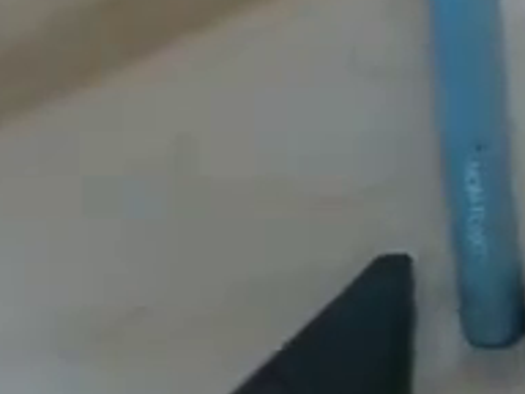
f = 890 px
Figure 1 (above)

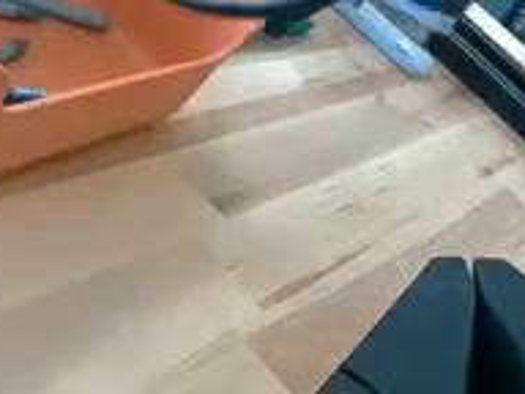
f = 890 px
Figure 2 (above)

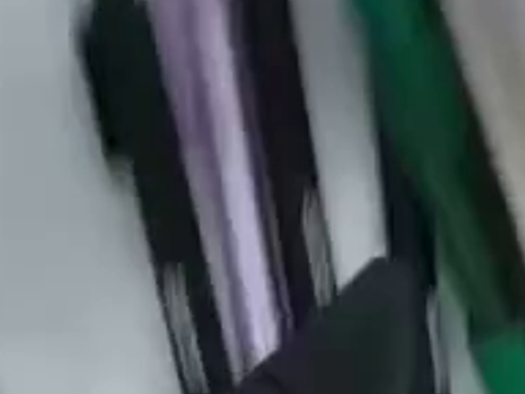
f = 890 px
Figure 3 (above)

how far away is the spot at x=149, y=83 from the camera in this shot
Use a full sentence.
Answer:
From where the picture was taken, the spot at x=149, y=83 is about 17.0 cm away.
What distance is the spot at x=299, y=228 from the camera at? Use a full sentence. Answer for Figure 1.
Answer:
The z-distance from the camera to the spot at x=299, y=228 is 10.1 cm.
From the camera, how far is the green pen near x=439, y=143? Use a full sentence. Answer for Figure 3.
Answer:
In camera coordinates, the green pen near x=439, y=143 has a depth of 18.1 cm.
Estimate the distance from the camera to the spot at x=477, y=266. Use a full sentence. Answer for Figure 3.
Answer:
The estimated depth of the spot at x=477, y=266 from the camera is 18.5 cm.
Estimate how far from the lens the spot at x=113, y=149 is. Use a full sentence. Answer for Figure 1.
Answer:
Relative to the camera, the spot at x=113, y=149 sits at a depth of 9.6 cm.
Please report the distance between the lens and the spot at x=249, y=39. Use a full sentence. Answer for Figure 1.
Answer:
The spot at x=249, y=39 appears at a camera distance of 9.4 cm.
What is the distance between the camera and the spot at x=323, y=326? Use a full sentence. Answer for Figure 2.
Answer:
Looking through the camera, the spot at x=323, y=326 is about 38.7 cm away.
